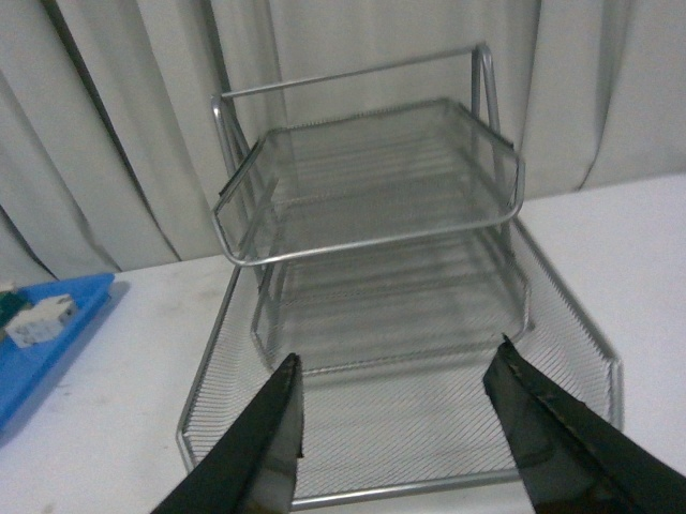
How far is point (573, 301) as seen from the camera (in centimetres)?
26.1

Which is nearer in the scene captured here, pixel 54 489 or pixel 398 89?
pixel 54 489

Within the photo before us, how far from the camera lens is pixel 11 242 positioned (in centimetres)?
68.3

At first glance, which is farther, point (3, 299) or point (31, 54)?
point (3, 299)

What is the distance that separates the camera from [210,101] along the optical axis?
552 mm

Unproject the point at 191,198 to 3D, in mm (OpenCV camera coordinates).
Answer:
(-235, -98, 657)

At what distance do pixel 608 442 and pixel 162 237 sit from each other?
716 mm

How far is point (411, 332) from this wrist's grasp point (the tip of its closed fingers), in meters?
0.369

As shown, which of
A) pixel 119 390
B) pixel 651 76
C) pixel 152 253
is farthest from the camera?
pixel 152 253

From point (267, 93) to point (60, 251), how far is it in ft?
1.389

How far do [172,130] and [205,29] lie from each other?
0.143m

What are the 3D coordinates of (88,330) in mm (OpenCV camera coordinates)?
(-365, 98, 606)

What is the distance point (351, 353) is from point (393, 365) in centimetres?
5.0

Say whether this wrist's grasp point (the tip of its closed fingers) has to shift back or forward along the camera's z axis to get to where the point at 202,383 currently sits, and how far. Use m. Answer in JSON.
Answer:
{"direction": "forward", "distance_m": 0.180}

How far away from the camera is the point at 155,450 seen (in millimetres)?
408

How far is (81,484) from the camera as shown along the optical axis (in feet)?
1.293

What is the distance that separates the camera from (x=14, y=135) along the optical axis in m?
0.583

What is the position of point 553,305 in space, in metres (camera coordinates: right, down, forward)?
(0.145, 0.030, 0.292)

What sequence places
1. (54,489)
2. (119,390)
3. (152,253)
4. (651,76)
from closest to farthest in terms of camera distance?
(54,489) < (119,390) < (651,76) < (152,253)

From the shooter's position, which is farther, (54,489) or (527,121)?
(527,121)

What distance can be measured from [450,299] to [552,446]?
425mm

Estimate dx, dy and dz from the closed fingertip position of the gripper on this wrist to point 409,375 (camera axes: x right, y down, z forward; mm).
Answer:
(56, 86, 308)

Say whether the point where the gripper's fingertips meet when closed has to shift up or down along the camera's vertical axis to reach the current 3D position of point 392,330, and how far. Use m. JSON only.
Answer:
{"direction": "down", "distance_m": 0.052}

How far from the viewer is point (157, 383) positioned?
484mm

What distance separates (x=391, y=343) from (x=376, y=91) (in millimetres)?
364

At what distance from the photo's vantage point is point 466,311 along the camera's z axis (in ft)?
1.543

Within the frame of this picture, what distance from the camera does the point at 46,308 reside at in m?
0.607
